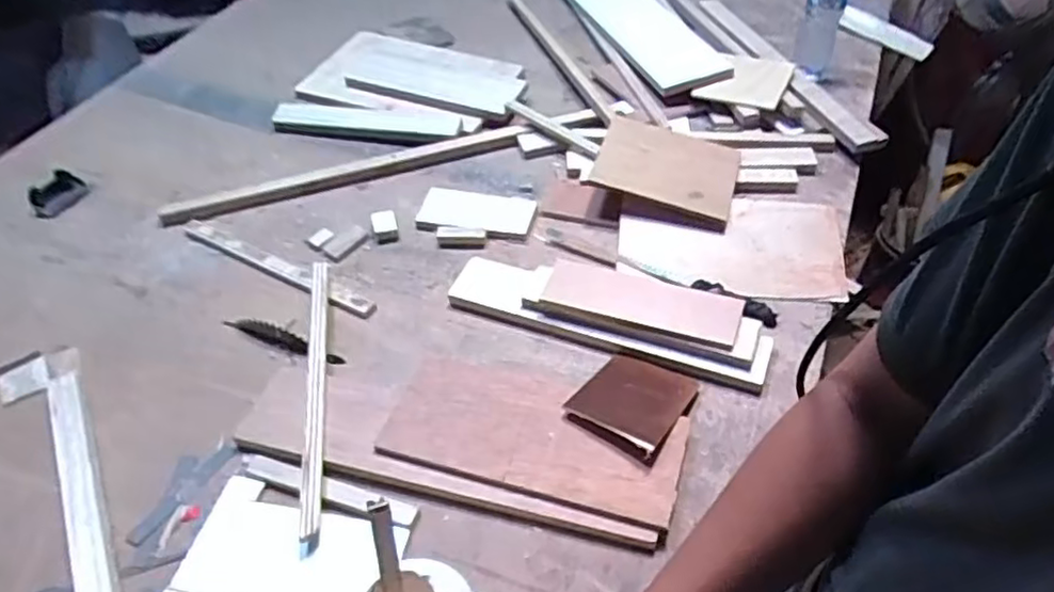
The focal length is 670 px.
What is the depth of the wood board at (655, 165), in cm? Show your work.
Edge pixels: (600, 148), (734, 190)
Actual size: about 20.5 cm
Size in the image = sqrt((734 - 600)^2 + (190 - 148)^2) = 140 px
Depth = focal length * actual size / size in the image = 670 * 20.5 / 140 = 98.1 cm
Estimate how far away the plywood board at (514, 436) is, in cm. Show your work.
Edge pixels: (397, 396), (680, 475)
Actual size: about 31.0 cm
Size in the image = sqrt((680 - 397)^2 + (475 - 396)^2) = 294 px
Depth = focal length * actual size / size in the image = 670 * 31.0 / 294 = 70.6 cm
